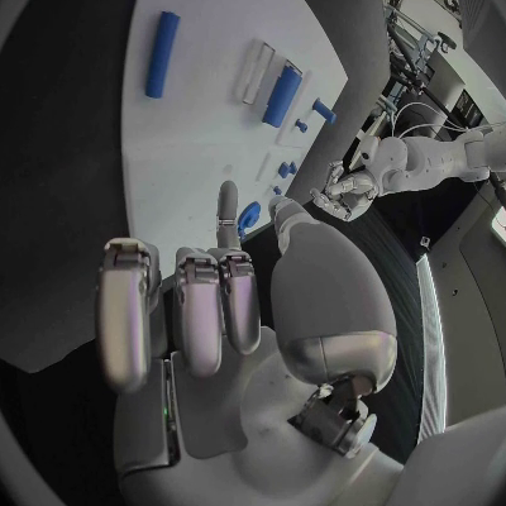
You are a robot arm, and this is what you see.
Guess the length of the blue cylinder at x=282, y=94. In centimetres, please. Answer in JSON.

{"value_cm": 6.2}

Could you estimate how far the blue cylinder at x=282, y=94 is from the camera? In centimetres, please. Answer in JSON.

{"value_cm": 16.8}

